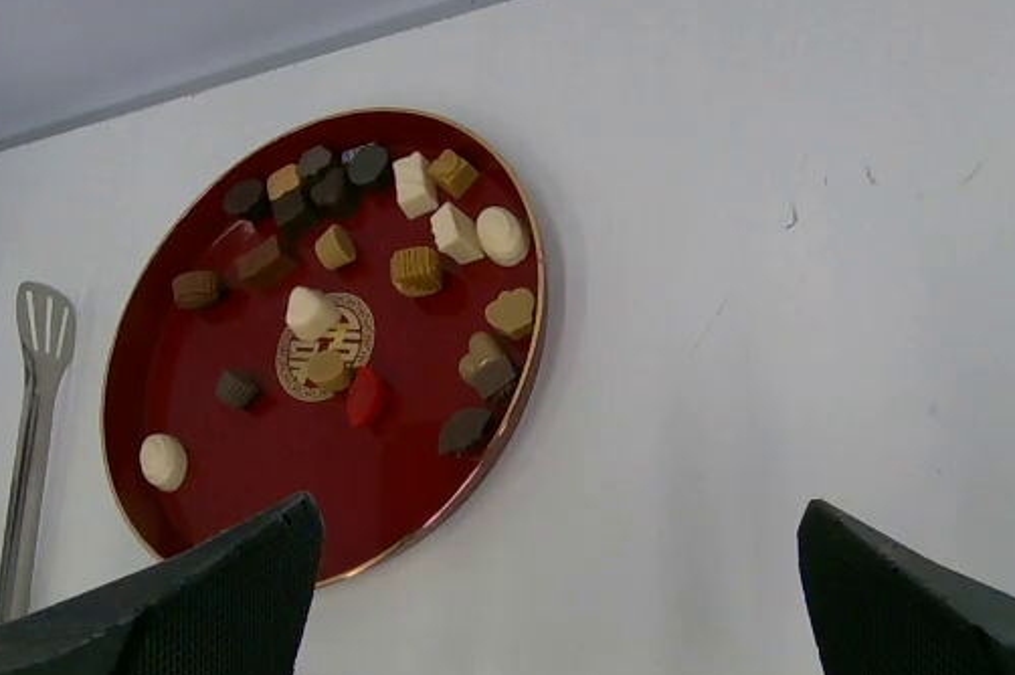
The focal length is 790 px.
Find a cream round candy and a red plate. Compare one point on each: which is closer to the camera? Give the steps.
Cream round candy: at (160, 449), depth ≈ 47.8 cm
Red plate: at (381, 484), depth ≈ 42.9 cm
Comparison: 42.9 < 47.8
Answer: red plate
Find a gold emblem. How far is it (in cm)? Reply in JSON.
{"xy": [350, 336], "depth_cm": 46.9}
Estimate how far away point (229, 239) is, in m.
0.53
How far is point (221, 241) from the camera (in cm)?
53.0
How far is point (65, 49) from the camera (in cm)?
60.8
